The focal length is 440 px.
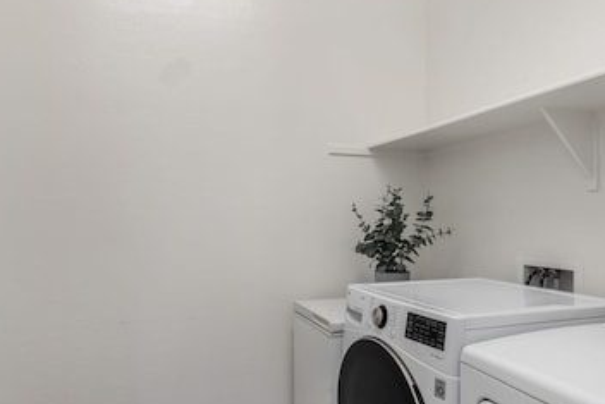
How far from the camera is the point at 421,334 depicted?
113 cm

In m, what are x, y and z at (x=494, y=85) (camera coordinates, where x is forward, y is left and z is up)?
(2.00, -0.87, 0.52)

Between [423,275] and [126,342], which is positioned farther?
[423,275]

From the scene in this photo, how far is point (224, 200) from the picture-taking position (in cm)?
210

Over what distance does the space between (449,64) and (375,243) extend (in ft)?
3.36

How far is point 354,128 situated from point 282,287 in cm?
92

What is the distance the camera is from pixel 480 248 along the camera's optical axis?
2.04 m

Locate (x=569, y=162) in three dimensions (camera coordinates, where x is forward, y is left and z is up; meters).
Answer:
(1.59, -0.98, 0.14)

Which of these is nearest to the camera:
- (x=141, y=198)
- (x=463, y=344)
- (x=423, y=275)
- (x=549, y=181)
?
(x=463, y=344)

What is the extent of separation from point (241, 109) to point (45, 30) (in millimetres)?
872

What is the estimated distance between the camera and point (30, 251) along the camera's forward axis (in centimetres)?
185

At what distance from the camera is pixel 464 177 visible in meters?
2.17

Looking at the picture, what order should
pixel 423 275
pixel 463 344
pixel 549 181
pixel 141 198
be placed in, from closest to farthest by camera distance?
pixel 463 344 < pixel 549 181 < pixel 141 198 < pixel 423 275

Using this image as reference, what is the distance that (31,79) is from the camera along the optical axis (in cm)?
190

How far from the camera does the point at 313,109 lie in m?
2.27

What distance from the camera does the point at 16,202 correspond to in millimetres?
1846

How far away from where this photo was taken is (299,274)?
7.18 feet

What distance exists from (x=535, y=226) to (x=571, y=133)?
0.41 meters

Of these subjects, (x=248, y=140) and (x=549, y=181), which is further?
(x=248, y=140)

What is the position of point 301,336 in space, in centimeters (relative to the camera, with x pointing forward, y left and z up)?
(194, 0, -62)

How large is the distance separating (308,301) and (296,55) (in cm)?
123

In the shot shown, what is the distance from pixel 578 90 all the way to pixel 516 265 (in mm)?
797
